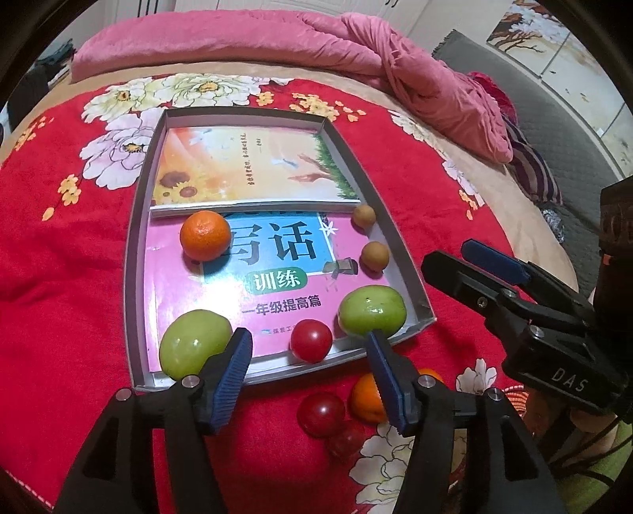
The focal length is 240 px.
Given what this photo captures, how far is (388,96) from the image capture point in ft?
1.825

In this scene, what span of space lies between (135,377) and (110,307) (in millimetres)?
70

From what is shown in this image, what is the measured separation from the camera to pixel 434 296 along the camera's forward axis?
0.235m

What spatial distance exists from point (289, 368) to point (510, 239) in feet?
1.657

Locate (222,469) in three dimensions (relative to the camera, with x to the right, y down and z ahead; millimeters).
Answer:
(-59, 131, 113)

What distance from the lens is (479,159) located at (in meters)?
0.594

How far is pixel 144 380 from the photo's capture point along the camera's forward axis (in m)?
0.111

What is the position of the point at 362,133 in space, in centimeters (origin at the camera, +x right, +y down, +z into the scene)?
(8.2, -22.1, 34.1)

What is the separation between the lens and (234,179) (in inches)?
8.38

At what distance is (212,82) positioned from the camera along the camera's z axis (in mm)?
300

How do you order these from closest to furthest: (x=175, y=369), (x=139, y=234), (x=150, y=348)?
(x=175, y=369) → (x=150, y=348) → (x=139, y=234)

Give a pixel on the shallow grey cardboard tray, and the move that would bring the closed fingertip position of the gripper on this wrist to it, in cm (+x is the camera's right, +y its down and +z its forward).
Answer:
(137,253), offset (-12.9, -4.8, 1.6)

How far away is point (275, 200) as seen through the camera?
209 mm

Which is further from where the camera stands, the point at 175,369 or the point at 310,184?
the point at 310,184

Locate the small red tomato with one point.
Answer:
(311, 340)

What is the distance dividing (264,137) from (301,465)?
13.08 inches

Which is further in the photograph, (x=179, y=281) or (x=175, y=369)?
(x=179, y=281)

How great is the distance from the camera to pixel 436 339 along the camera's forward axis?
0.211 metres

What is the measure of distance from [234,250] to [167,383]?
11.5 centimetres
